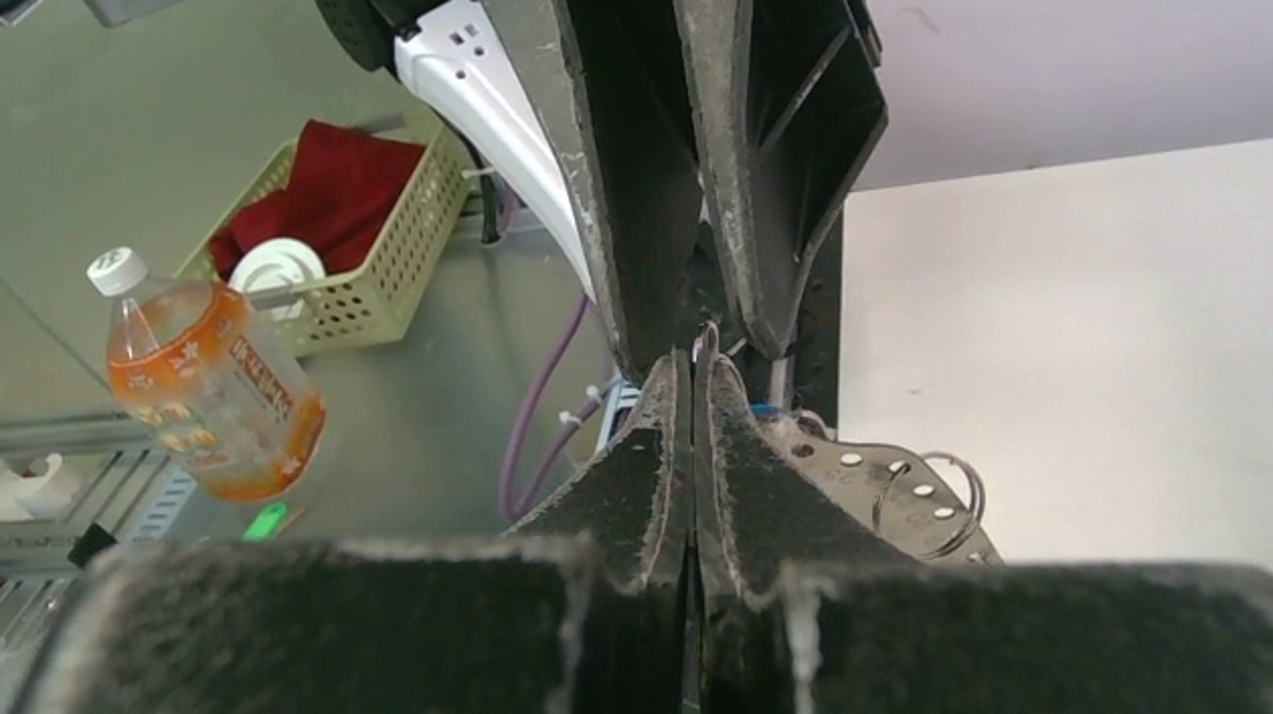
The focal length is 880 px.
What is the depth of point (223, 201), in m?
1.153
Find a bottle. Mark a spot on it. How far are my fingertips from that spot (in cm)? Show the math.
Where the fingertips would meet: pixel (692, 376), depth ~ 14.9 cm
Bottle: pixel (209, 379), depth ~ 57.1 cm
Ahead = object depth - fingertip depth = 57.1 - 14.9 = 42.2 cm
Right of the fingertips ~ -32.2 cm
Down from the fingertips ~ 5.0 cm
Straight-line distance = sqrt(ahead**2 + right**2 + down**2) = sqrt(42.2**2 + (-32.2)**2 + 5.0**2) = 53.3 cm
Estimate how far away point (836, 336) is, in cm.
62.7
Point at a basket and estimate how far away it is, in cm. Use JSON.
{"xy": [363, 302], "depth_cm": 71.8}
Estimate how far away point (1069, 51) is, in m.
0.708
